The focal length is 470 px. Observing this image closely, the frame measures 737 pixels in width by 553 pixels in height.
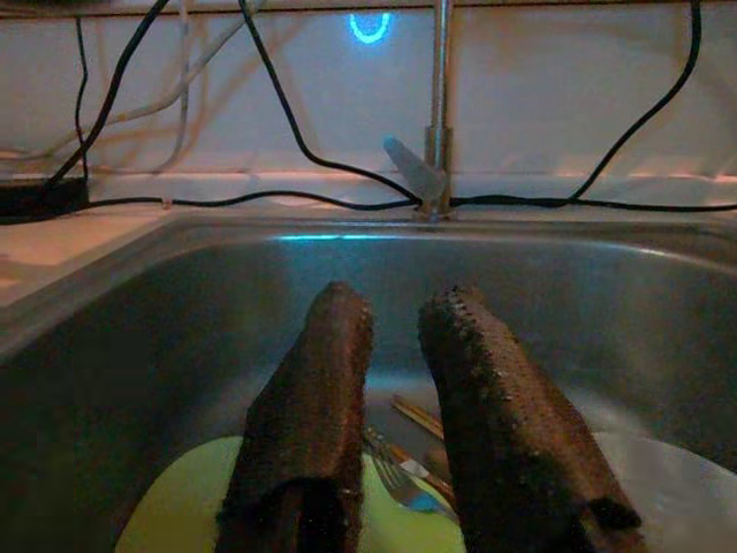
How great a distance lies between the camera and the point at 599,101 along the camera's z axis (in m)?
0.46

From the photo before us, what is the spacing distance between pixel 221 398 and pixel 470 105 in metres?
0.38

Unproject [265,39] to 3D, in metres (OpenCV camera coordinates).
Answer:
(-0.105, -0.234, 0.465)

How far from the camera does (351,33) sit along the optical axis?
0.46 meters

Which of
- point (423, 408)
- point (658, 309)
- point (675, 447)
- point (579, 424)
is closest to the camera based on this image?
point (579, 424)

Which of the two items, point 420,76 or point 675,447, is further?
point 420,76

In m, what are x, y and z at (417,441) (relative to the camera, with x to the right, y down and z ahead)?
(0.045, 0.157, 0.422)

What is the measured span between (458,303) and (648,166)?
0.49 m

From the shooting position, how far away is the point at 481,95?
18.33 inches

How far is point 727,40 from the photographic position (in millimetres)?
430

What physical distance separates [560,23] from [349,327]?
46.5cm

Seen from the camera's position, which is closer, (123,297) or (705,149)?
(123,297)

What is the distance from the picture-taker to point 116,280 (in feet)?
1.10

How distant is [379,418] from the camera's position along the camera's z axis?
0.44 metres

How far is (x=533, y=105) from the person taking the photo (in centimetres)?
46.5

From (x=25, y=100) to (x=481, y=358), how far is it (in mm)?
608

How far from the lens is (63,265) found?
0.36m

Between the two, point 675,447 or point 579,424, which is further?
point 675,447

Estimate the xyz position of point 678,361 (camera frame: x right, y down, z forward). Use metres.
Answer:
(0.250, 0.073, 0.368)

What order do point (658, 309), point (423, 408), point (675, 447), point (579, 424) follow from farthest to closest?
point (423, 408)
point (658, 309)
point (675, 447)
point (579, 424)

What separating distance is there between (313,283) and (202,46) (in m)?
0.27

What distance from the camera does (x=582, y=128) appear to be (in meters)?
0.47

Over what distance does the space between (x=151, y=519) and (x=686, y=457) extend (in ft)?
1.24
